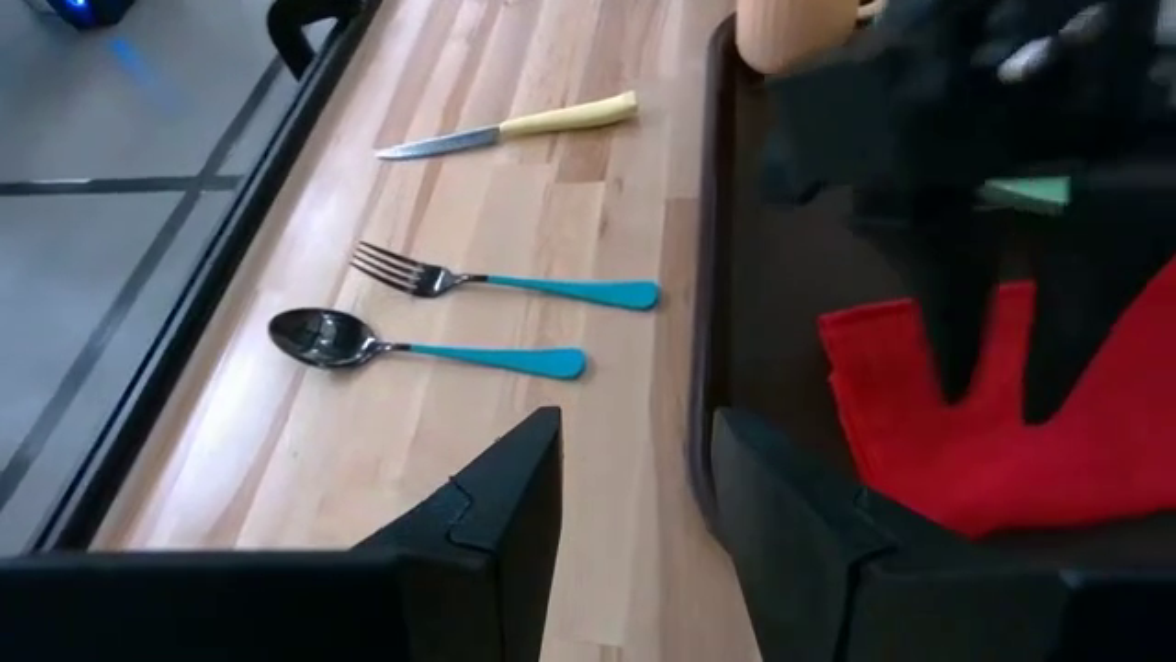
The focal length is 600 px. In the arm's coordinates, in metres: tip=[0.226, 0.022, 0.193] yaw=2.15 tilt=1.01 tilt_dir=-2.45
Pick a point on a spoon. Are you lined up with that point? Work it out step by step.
Spoon: at (324, 337)
Spot straight below the gripper: (695, 639)
Offset right in the image ≈ -0.208 m
Offset up in the image ≈ 0.170 m
Image right, in the arm's axes = (cos(yaw), sin(yaw)) = (cos(2.15), sin(2.15)) = (-0.547, 0.837)
Image up, in the arm's axes = (-sin(yaw), cos(yaw)) = (-0.837, -0.547)
Move = offset right × image right + offset up × image up = -0.208 × (-0.547, 0.837) + 0.170 × (-0.837, -0.547) = (-0.029, -0.267) m
New position = tip + move = (0.226, 0.022) + (-0.029, -0.267) = (0.197, -0.245) m
Distance to move = √((-0.029)² + (-0.267)²) = 0.269 m
Lined up (within 0.02 m)? 0.269 ≥ 0.02, so no
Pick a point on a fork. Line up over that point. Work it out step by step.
Fork: at (423, 278)
Spot straight below the gripper: (695, 639)
Offset right in the image ≈ -0.157 m
Offset up in the image ≈ 0.220 m
Image right, in the arm's axes = (cos(yaw), sin(yaw)) = (cos(2.15), sin(2.15)) = (-0.547, 0.837)
Image up, in the arm's axes = (-sin(yaw), cos(yaw)) = (-0.837, -0.547)
Move = offset right × image right + offset up × image up = -0.157 × (-0.547, 0.837) + 0.220 × (-0.837, -0.547) = (-0.098, -0.252) m
New position = tip + move = (0.226, 0.022) + (-0.098, -0.252) = (0.128, -0.230) m
Distance to move = √((-0.098)² + (-0.252)²) = 0.270 m
Lined up to begin with (within 0.02 m)? 0.270 ≥ 0.02, so no
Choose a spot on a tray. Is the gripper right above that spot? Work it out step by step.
Tray: at (791, 269)
Spot straight below the gripper: (695, 639)
Offset right in the image ≈ 0.077 m
Offset up in the image ≈ 0.194 m
Image right, in the arm's axes = (cos(yaw), sin(yaw)) = (cos(2.15), sin(2.15)) = (-0.547, 0.837)
Image up, in the arm's axes = (-sin(yaw), cos(yaw)) = (-0.837, -0.547)
Move = offset right × image right + offset up × image up = 0.077 × (-0.547, 0.837) + 0.194 × (-0.837, -0.547) = (-0.204, -0.042) m
New position = tip + move = (0.226, 0.022) + (-0.204, -0.042) = (0.022, -0.020) m
Distance to move = √((-0.204)² + (-0.042)²) = 0.208 m
Lined up (within 0.02 m)? 0.208 ≥ 0.02, so no
